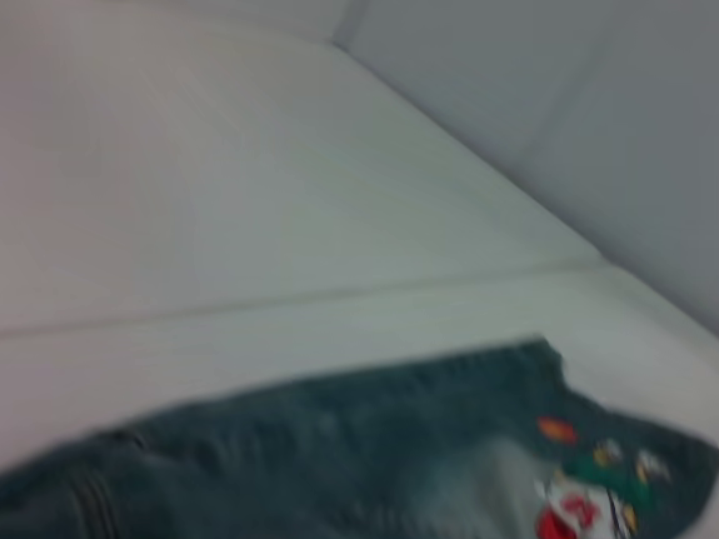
Calculate the distance from point (189, 125) to point (512, 465). (Unit: centimetres) Roughly is fine.
44
Roughly how much farther back than point (331, 334) is point (189, 125), in centimetres? Roughly is fine.
20
What depth does the camera see point (512, 465) at, in centimetres? Roughly is fine.
47
Point (336, 473) nearer to the lens than point (717, 400)?
yep
